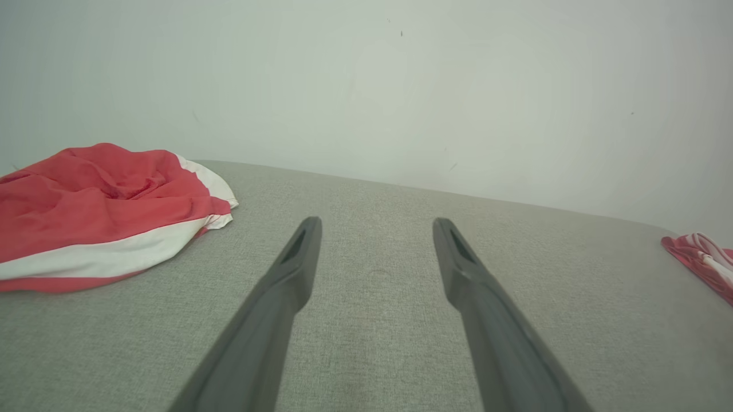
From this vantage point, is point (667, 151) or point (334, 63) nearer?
point (334, 63)

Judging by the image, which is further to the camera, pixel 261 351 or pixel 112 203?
pixel 112 203

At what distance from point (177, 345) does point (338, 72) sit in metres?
0.548

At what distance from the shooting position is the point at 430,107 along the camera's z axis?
60.9 cm

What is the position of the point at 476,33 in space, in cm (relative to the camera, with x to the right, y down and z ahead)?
(21.0, -36.8, 54.7)

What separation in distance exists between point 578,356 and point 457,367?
4.36 inches

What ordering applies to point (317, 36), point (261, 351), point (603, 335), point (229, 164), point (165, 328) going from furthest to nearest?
point (317, 36), point (229, 164), point (603, 335), point (165, 328), point (261, 351)

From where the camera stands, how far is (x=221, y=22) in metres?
0.516

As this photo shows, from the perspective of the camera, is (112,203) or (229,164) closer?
(112,203)

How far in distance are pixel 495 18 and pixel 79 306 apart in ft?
2.411

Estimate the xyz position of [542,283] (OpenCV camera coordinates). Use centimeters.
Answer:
(18.3, 7.0, 29.6)

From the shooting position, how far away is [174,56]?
0.538m

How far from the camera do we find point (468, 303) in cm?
8.0

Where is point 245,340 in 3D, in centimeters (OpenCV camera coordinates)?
(-2.7, 2.7, 6.0)

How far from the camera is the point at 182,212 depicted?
280mm

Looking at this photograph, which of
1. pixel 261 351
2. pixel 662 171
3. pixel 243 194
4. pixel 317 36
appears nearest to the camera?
pixel 261 351

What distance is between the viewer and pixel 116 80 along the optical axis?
0.552 meters

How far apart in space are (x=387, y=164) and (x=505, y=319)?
617mm

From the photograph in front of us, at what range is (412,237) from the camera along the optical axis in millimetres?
333

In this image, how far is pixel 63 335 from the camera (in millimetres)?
182

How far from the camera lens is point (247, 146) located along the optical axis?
24.88 inches

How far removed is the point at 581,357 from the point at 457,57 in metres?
0.559

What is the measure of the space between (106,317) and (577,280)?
0.443 m
